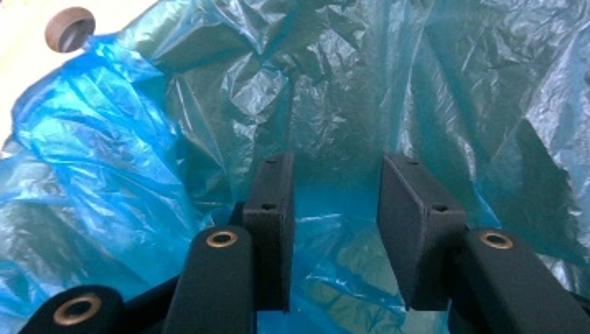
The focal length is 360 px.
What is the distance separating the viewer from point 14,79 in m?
0.33

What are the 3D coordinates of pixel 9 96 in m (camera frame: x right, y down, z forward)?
(-0.257, -0.064, 0.327)

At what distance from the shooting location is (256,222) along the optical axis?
0.248ft

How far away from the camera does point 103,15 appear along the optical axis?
33.8 cm

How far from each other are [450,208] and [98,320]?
2.66 inches

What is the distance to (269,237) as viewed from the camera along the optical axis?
0.249ft

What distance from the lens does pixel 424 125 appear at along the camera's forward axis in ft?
0.47

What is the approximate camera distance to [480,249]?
2.65 inches

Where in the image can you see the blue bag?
(145,163)

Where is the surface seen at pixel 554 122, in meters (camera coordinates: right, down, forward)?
(0.097, -0.017, 0.131)

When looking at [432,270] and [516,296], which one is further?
[432,270]

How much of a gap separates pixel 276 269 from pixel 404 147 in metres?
0.09

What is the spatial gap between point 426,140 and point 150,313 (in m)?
0.12

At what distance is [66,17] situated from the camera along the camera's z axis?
1.127 ft

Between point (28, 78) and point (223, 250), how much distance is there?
0.36 meters

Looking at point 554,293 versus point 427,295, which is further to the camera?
point 427,295

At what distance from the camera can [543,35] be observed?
0.460ft
